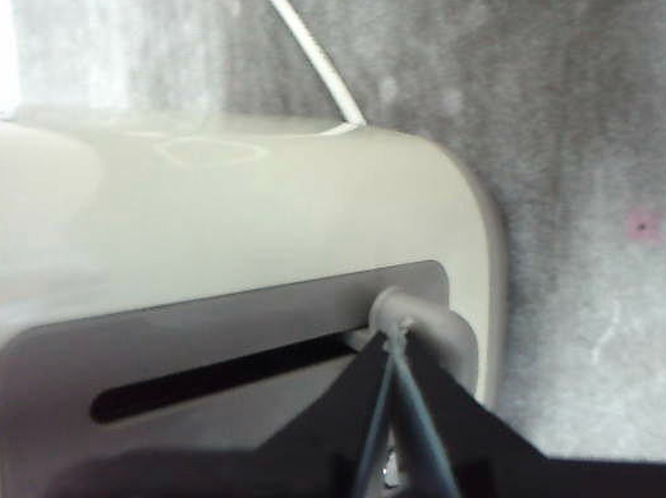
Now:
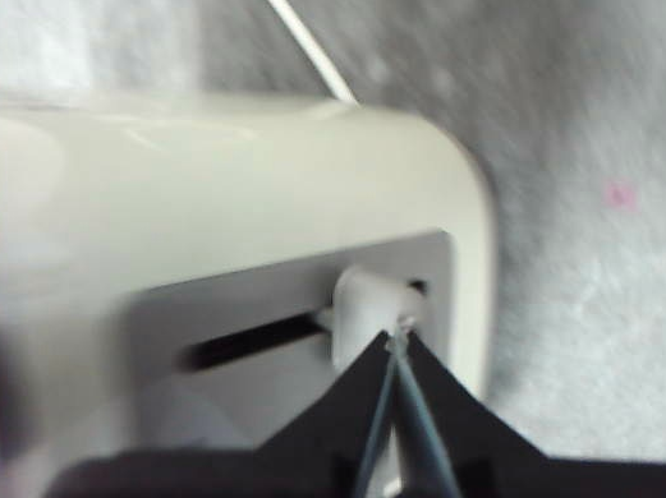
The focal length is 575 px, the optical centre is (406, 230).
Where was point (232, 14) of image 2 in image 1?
[255, 40]
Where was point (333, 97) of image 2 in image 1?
[342, 119]
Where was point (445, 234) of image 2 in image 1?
[439, 264]
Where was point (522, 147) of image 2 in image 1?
[536, 172]
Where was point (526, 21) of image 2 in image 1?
[542, 35]
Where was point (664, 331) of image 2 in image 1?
out of view
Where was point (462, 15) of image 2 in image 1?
[476, 32]
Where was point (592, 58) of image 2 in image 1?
[613, 73]
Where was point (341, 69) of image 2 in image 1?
[356, 92]
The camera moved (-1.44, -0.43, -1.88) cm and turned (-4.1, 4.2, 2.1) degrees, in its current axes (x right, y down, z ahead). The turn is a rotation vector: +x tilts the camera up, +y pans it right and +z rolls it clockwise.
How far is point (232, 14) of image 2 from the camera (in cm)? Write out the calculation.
In image 1: (255, 40)
Lens distortion: small
Without the rotation = (255, 40) rotated by (4.1, -4.2, -2.1) degrees = (196, -5)
Disparity in x = 196 - 232 = -36 px
Pixels from centre = 196 - 406 = -210 px
Depth = (focal length * move right - pixels from centre * move ahead) / disparity = (575 * (-1.44) - (-210) * (-1.88)) / (-36) = (-828 - 394.8) / (-36) = -1222.8 / (-36) = 34.0 cm
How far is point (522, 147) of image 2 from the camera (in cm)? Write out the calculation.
In image 1: (536, 172)
Lens distortion: small
Without the rotation = (536, 172) rotated by (4.1, -4.2, -2.1) degrees = (490, 127)
Disparity in x = 490 - 522 = -32 px
Pixels from centre = 490 - 406 = 84 px
Depth = (focal length * move right - pixels from centre * move ahead) / disparity = (575 * (-1.44) - 84 * (-1.88)) / (-32) = (-828 - (-157.92)) / (-32) = -670.08 / (-32) = 20.9 cm
